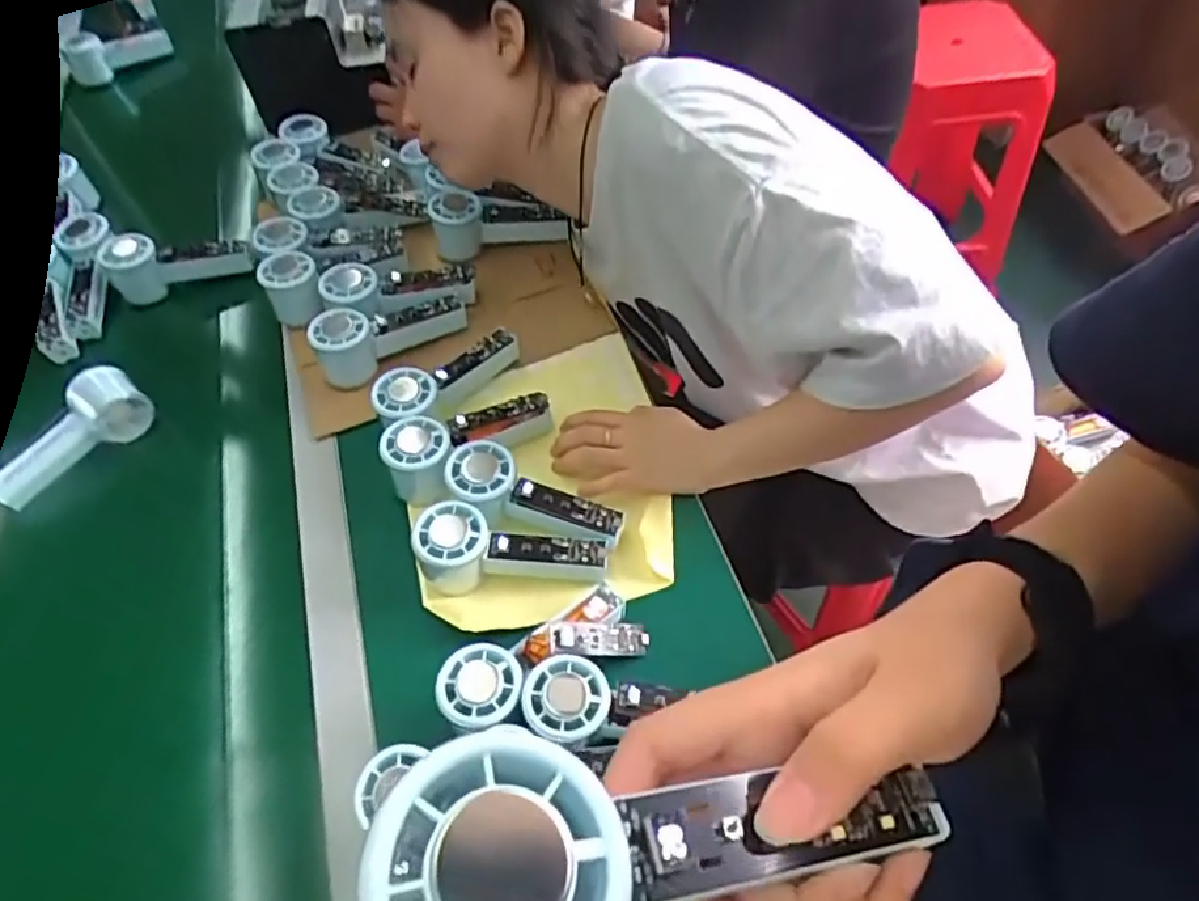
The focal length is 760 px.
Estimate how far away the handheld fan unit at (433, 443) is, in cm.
67.3
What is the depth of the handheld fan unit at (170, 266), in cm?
84.2
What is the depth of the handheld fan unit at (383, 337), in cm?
75.8
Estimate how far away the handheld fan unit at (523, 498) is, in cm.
63.0
